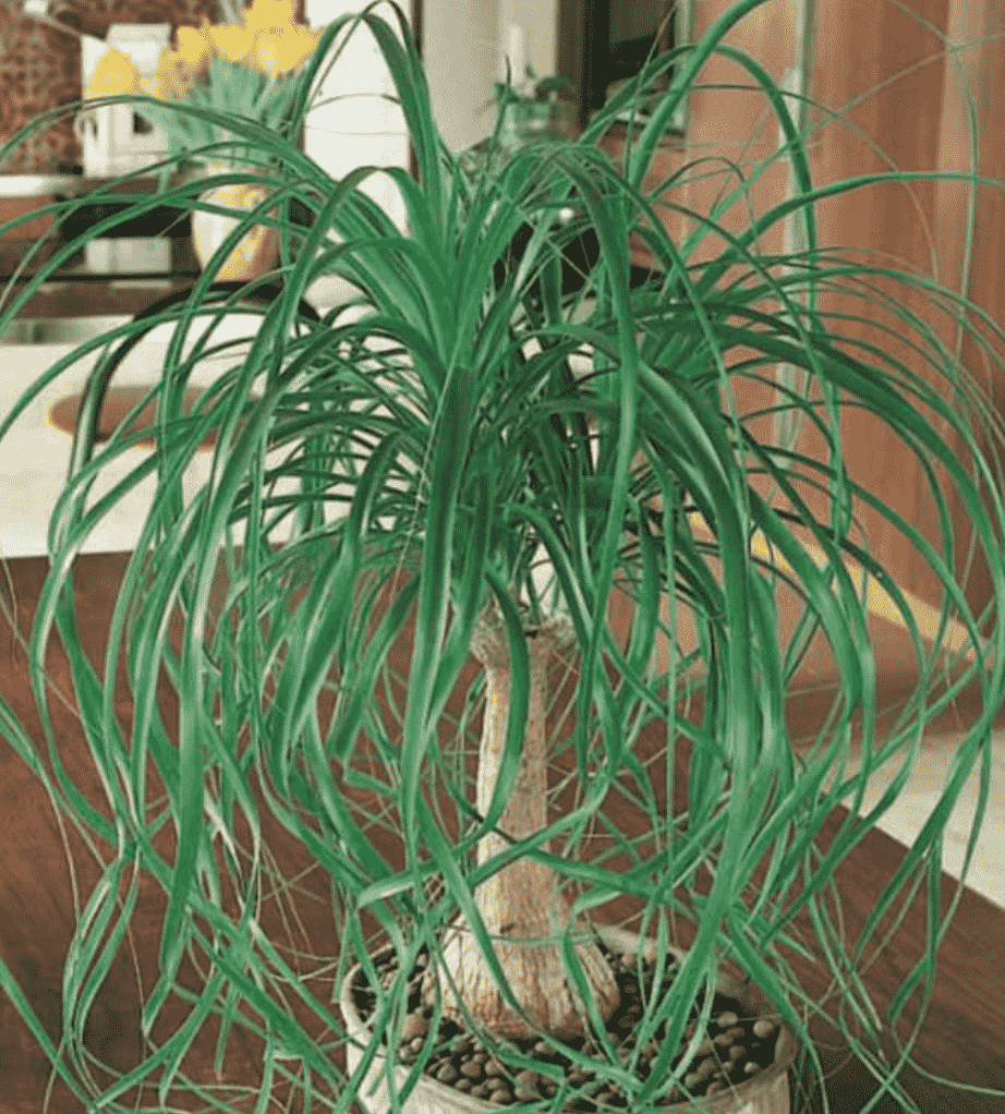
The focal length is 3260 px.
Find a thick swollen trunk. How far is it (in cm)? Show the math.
Position in the image: (520, 881)
Opposite edges: (491, 617), (527, 1034)
Size in the image = √((527 - 491)² + (1034 - 617)²) = 419 px
Physical size ≈ 23.8 cm
Depth = focal length · physical size / size in the image = 3260 · 23.8 / 419 = 185.2 cm
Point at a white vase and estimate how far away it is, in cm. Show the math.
Position in the image: (220, 226)
Opposite edges: (216, 168), (250, 279)
Size in the image = √((250 - 216)² + (279 - 168)²) = 116 px
Physical size ≈ 13.7 cm
Depth = focal length · physical size / size in the image = 3260 · 13.7 / 116 = 385.0 cm
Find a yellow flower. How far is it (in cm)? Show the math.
Position in the image: (283, 49)
Opposite edges: (252, 62), (318, 34)
Size in the image = √((318 - 252)² + (62 - 34)²) = 72 px
Physical size ≈ 8.6 cm
Depth = focal length · physical size / size in the image = 3260 · 8.6 / 72 = 389.4 cm
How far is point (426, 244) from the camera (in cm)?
177.3
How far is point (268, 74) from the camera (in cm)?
389.8
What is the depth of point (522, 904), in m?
1.853
